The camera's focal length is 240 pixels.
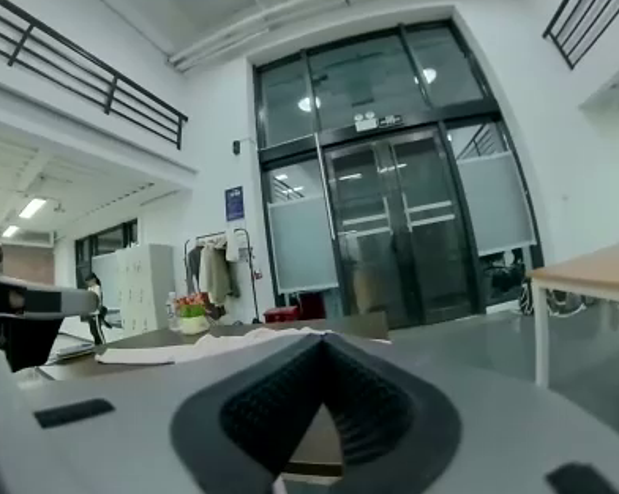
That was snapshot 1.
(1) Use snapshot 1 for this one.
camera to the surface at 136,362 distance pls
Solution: 0.67 m
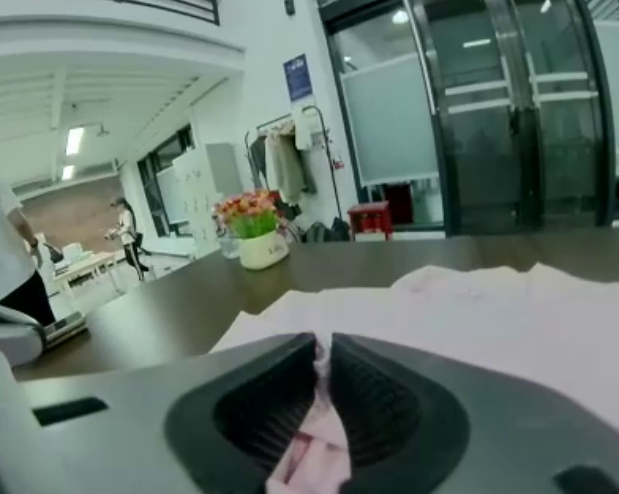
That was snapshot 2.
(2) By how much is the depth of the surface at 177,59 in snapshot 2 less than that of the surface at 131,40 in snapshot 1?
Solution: 0.62 m
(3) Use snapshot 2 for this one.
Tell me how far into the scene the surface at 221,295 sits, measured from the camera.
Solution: 0.49 m
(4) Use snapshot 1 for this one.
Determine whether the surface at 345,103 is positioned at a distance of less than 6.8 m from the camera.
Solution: Yes
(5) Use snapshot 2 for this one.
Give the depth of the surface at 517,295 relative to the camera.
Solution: 0.25 m
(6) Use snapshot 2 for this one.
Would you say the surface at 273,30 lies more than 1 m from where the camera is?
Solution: Yes
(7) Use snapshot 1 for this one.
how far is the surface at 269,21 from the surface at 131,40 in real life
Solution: 2.21 m
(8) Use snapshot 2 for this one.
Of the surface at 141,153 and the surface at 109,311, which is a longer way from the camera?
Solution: The surface at 141,153
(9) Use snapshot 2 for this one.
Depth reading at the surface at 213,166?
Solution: 2.82 m
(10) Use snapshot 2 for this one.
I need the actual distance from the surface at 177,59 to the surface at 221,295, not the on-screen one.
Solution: 2.56 m
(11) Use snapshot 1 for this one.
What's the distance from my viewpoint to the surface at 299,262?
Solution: 3.24 m
